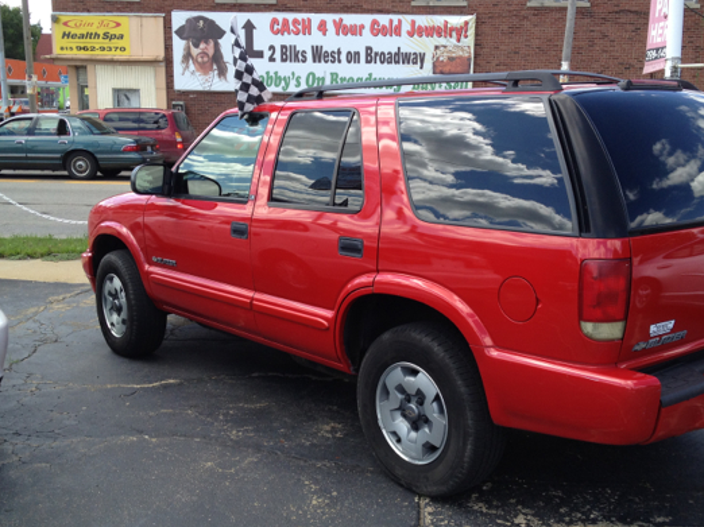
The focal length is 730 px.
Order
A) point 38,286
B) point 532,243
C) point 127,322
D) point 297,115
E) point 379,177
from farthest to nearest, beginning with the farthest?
1. point 38,286
2. point 127,322
3. point 297,115
4. point 379,177
5. point 532,243

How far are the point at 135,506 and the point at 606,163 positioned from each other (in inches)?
98.6

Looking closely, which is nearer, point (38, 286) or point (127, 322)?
point (127, 322)

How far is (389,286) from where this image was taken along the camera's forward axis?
3321mm

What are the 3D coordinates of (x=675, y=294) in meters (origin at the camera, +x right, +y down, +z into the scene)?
(1.27, 0.12, 2.82)

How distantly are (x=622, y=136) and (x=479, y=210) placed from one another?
0.64 metres

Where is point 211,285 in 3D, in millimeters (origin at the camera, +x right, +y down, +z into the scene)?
(-855, 131, 4476)

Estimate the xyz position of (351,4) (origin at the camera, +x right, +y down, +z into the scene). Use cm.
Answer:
(-2, -838, 2353)

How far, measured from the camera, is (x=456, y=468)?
314 centimetres

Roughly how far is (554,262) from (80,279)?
6.31m

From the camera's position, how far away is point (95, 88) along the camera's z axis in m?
25.7

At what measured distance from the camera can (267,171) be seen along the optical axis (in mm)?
4136

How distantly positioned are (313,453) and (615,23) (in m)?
22.5

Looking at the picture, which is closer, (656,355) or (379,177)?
(656,355)

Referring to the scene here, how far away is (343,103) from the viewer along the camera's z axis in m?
3.83

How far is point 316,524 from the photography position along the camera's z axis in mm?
3142

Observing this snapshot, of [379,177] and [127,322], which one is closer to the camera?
[379,177]

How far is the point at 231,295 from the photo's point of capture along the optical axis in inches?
170

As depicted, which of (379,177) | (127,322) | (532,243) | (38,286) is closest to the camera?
(532,243)

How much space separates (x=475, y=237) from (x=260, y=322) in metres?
1.62

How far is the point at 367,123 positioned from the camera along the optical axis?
11.8ft

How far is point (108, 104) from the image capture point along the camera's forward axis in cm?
2561

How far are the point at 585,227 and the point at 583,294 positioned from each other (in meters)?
0.25
